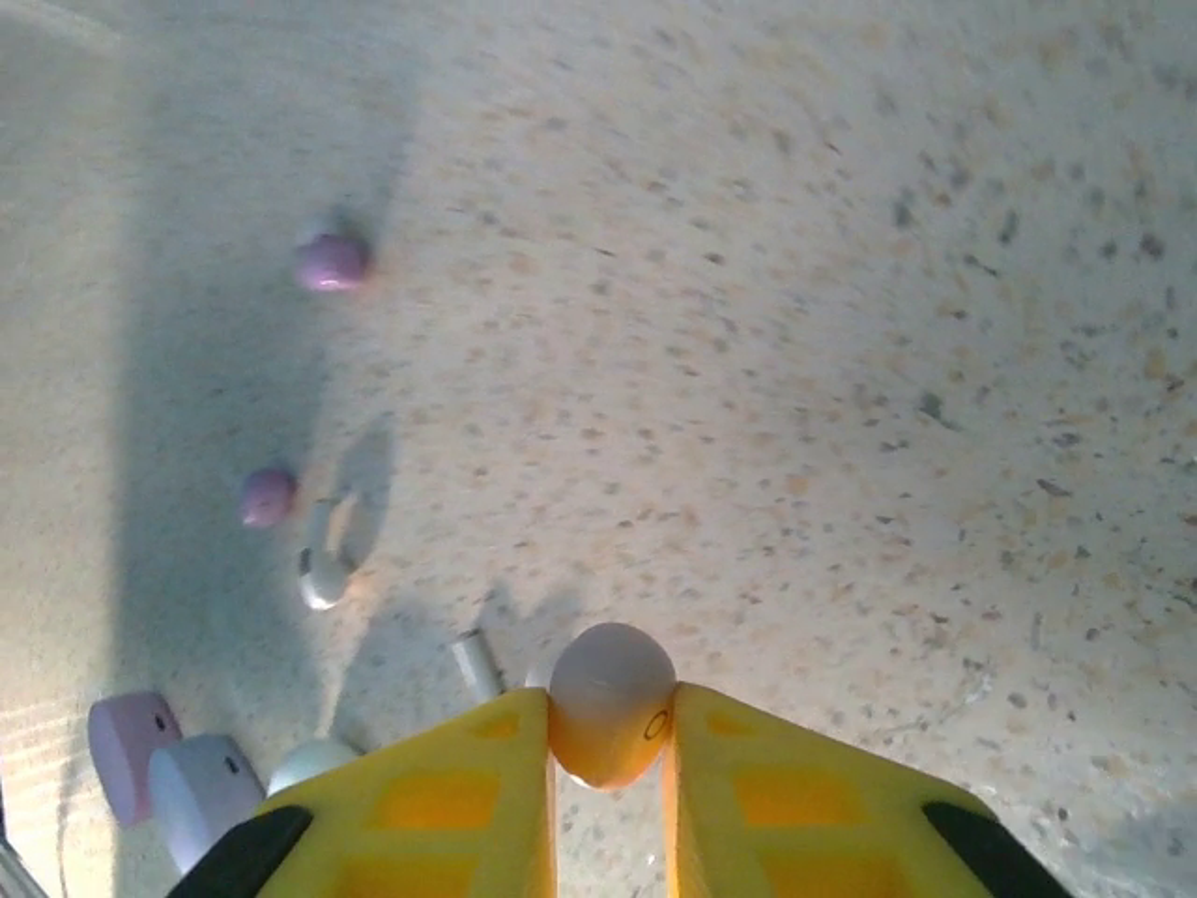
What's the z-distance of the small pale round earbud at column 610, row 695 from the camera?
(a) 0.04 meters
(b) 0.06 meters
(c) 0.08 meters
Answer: (c)
